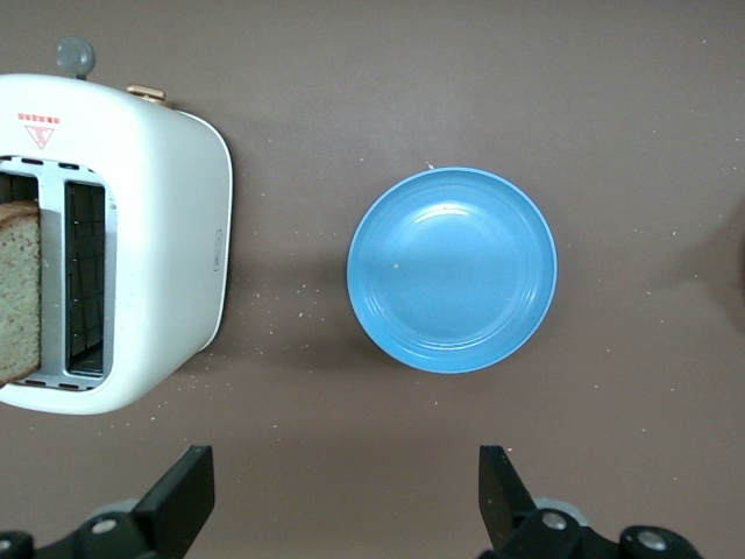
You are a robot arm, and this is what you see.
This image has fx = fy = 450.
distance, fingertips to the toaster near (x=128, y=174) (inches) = 8.8
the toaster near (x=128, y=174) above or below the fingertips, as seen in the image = above
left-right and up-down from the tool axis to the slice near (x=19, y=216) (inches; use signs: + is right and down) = (-8.0, -3.7)
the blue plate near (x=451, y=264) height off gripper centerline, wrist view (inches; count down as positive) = -2.2
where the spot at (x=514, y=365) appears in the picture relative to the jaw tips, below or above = above
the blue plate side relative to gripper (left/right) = right
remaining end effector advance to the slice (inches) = 4.4
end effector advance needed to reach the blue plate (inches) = 11.3
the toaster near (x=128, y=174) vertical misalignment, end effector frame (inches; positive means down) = -4.7
